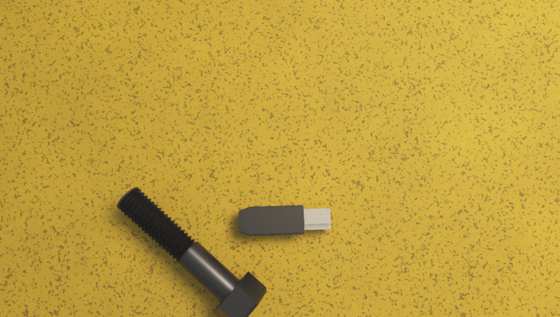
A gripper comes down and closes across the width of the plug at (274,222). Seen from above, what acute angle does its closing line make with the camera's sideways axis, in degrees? 89 deg
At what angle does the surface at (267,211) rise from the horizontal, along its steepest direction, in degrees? 3 deg
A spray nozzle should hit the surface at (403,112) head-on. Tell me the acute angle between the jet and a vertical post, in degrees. 0 deg
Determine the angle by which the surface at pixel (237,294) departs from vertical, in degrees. 90 deg
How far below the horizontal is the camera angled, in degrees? 84 deg
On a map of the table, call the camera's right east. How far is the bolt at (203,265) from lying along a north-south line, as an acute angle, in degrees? 48 deg
